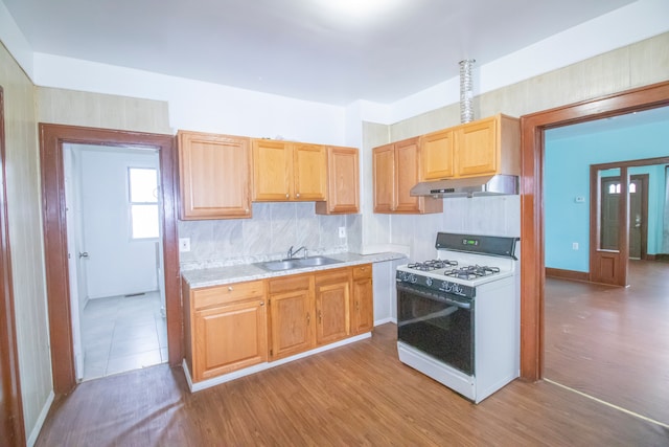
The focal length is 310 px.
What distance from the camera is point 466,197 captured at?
3.03 metres

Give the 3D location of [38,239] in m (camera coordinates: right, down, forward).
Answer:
(-2.22, 0.12, 2.33)

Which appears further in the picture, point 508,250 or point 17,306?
point 508,250

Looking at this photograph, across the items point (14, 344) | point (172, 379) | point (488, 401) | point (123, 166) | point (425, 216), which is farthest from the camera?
point (123, 166)

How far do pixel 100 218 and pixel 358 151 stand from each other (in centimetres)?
459

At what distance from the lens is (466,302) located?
2291 millimetres

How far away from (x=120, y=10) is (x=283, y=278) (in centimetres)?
222

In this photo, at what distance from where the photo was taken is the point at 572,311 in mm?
4137

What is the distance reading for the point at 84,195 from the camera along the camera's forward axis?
16.8 ft

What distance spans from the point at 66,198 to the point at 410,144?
3.16 metres

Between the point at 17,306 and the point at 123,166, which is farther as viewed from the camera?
the point at 123,166

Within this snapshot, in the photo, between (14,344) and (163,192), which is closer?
(14,344)

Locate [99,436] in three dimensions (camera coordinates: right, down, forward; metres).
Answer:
(-1.55, 1.40, 2.06)

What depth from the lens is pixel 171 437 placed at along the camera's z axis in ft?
6.70

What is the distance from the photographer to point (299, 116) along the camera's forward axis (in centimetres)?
361

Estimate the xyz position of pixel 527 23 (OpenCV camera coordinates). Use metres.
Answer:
(1.35, -1.40, 2.19)

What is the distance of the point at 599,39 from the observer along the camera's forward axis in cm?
214

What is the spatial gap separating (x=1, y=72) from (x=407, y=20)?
2468 mm

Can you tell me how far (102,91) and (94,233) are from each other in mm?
3544

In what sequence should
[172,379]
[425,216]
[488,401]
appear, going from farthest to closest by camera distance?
[425,216]
[172,379]
[488,401]

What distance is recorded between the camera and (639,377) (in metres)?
2.56

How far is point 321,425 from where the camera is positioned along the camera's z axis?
2137mm

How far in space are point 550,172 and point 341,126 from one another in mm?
4697
